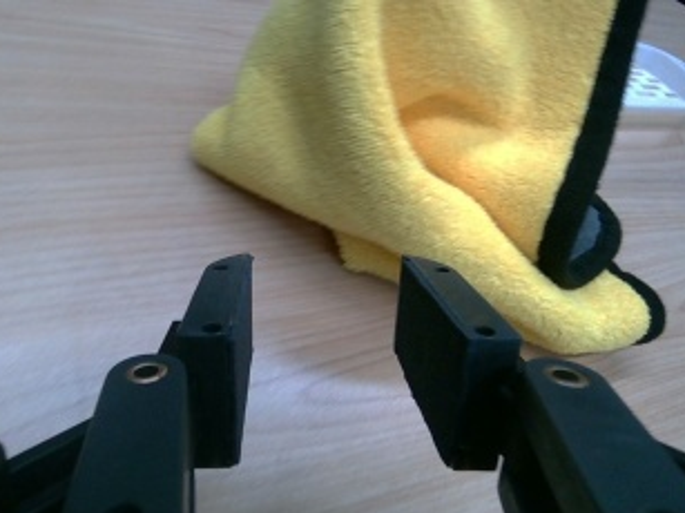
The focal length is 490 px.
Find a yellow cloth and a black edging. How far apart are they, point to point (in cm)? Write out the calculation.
Yellow cloth: at (416, 123), depth ≈ 17.0 cm
Black edging: at (570, 273), depth ≈ 16.4 cm
Offset in the image plane ≈ 7.3 cm
Depth offset = 17.0 − 16.4 = 0.6 cm
Total distance = √(offset in the image plane² + depth offset²) = √(7.3² + 0.6²) = 7.3 cm
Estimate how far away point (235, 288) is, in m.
0.089
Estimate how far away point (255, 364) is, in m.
0.153
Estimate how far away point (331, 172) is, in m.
0.156
